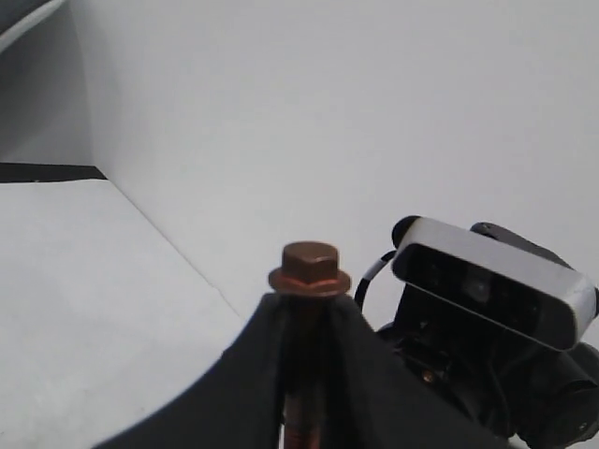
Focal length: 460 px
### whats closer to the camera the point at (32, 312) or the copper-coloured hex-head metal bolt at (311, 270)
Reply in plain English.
It looks like the copper-coloured hex-head metal bolt at (311, 270) is nearer.

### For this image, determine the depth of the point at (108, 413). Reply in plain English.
Close to 18.0 in.

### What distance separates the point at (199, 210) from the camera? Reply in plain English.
Estimated at 30.5 in.

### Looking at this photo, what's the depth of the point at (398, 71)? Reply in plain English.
About 24.9 in.

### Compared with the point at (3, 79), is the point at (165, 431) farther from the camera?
no

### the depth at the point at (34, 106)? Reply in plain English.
That's 33.5 in.

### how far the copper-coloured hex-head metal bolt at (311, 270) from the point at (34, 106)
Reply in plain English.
35.9 in or so.

